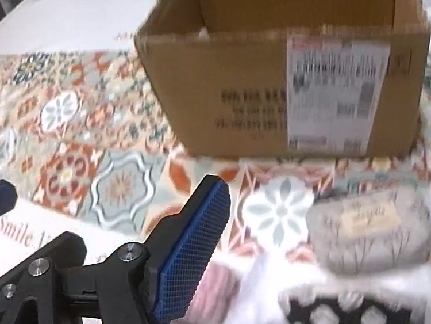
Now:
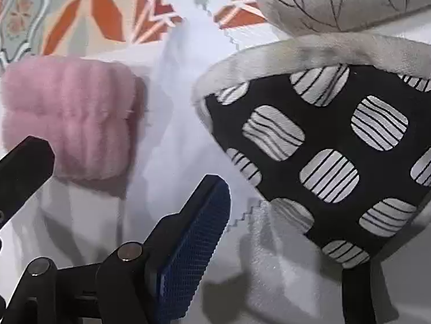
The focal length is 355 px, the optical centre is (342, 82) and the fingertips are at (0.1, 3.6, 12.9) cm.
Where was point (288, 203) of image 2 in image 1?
out of view
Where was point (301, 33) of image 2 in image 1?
[341, 278]
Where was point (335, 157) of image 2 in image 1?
out of view
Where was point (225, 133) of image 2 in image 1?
[297, 318]
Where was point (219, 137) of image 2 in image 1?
[292, 319]
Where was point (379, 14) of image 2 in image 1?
[378, 270]
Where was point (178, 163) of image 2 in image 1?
out of view
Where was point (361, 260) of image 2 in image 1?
out of view
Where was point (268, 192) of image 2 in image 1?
out of view
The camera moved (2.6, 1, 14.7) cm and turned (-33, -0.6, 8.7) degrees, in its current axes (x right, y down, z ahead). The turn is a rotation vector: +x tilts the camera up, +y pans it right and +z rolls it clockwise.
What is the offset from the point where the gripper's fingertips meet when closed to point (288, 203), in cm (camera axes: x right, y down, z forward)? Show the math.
Same point in image 1: out of view, so can't triangulate
Estimated depth: about 11.4 cm
Right of the camera: about -1.8 cm
Down from the camera: about 4.1 cm
From the fingertips = (right, down, depth) - fingertips = (-1.8, 4.1, 11.4) - (0.1, 3.6, 12.9) = (-1.9, 0.5, -1.5) cm
Between the fingers? yes
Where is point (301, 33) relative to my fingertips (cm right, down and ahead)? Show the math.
Same point in image 1: (341, 278)
Lens distortion: noticeable, but triangulation still works here
Corrected for the turn = (341, 278) rotated by (33, 0.6, -8.7) degrees = (356, 55)
Parallax in x = 356 - 301 = 55 px
Pixels from centre = 356 - 342 = 14 px
Depth = (focal length * move right - pixels from centre * move ahead) / parallax = (355 * 2.6 - 14 * 14.7) / 55 = (923 - 205.8) / 55 = 717.2 / 55 = 13.0 cm
Right of the camera = (x - centre x) * depth / focal length = (301 - 342) * 13.0 / 355 = -1.5 cm
Down from the camera = (y - centre y) * depth / focal length = (33 - 82) * 13.0 / 355 = -1.8 cm
From the fingertips = (right, down, depth) - fingertips = (-1.5, -1.8, 13.0) - (0.1, 3.6, 12.9) = (-1.6, -5.4, 0.1) cm
Between the fingers? no
